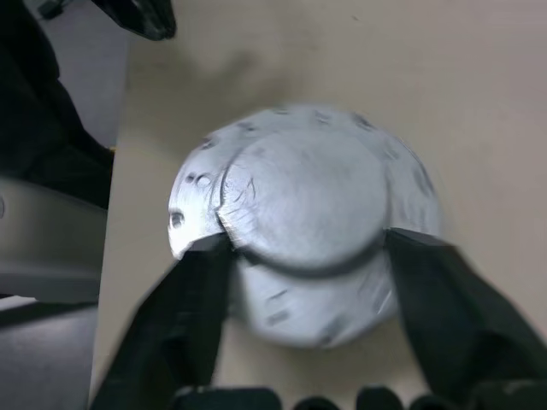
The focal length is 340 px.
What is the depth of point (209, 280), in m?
0.078
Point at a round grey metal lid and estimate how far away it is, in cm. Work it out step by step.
Pixel: (302, 183)
Edge pixels: (191, 153), (388, 273)
Span in the image = sqrt((388 - 191)^2 + (273 - 153)^2) = 231 px
Actual span: about 7.5 cm
Depth = focal length * actual span / span in the image = 340 * 7.5 / 231 = 11.0 cm
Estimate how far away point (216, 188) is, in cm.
10.4
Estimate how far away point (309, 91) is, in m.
0.179
